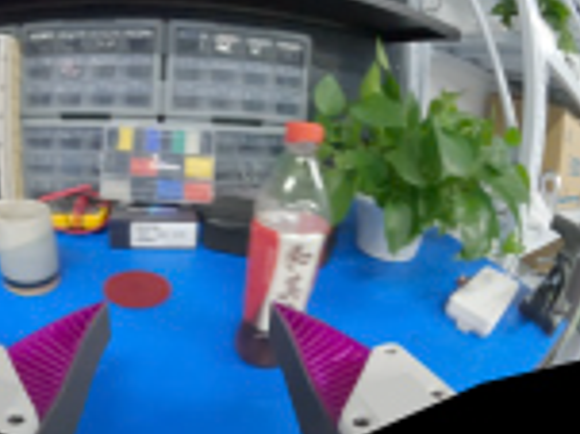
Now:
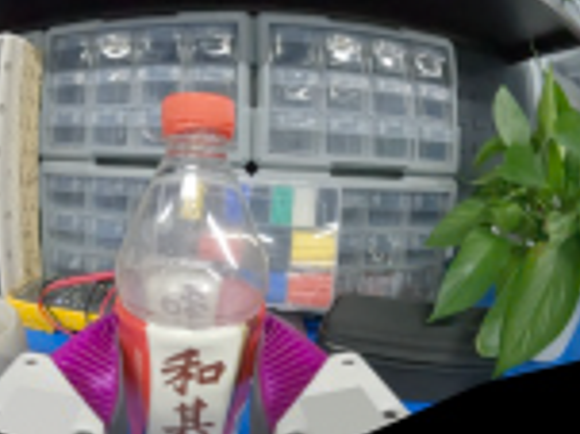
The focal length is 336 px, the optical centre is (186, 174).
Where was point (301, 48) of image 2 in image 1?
[196, 43]
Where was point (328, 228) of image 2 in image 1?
[207, 156]
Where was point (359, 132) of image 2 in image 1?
[231, 97]
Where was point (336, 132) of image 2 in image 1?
[215, 97]
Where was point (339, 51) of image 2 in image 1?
[222, 45]
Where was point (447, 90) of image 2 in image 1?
[300, 69]
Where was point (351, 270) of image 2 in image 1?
[227, 183]
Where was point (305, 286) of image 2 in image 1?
[194, 189]
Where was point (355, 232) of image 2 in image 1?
[229, 159]
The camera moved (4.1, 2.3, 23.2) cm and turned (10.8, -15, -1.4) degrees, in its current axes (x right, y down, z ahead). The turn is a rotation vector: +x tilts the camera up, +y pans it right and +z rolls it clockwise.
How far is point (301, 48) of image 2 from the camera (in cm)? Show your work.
In image 1: (196, 43)
Lens distortion: too large to triangulate
Estimated depth ≈ 35.3 cm
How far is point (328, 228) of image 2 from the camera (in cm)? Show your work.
In image 1: (207, 156)
Lens distortion: too large to triangulate
Estimated depth ≈ 30.8 cm
